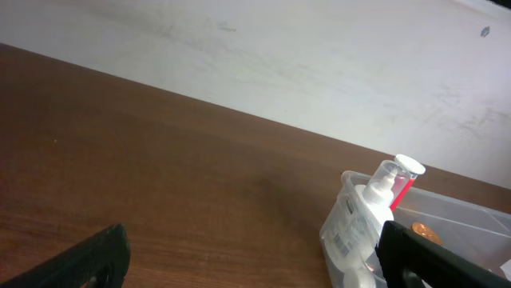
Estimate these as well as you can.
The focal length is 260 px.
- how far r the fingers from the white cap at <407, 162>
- About 26.6 centimeters.
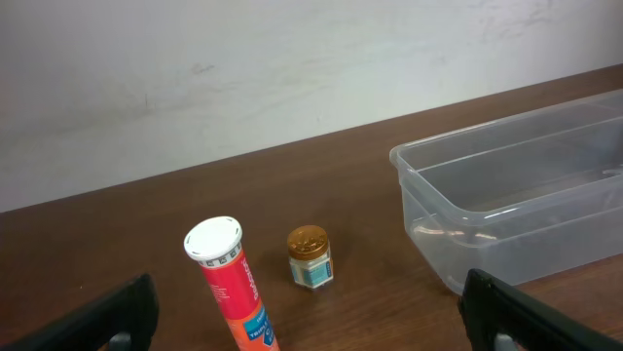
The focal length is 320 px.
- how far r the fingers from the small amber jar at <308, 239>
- About 20.0 centimeters.
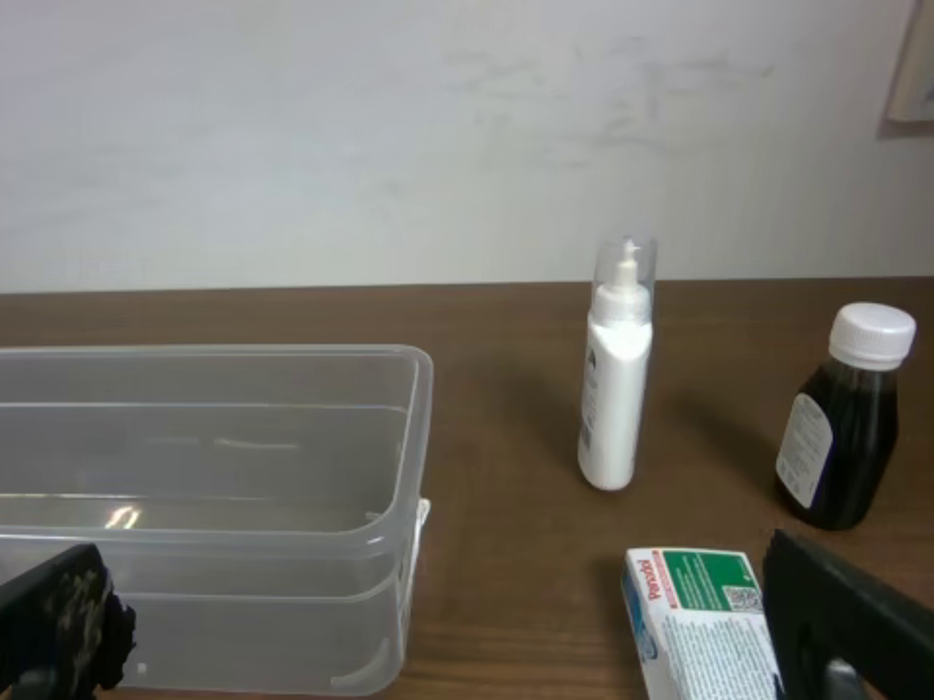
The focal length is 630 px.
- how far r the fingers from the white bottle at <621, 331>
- About 24.1 centimeters.
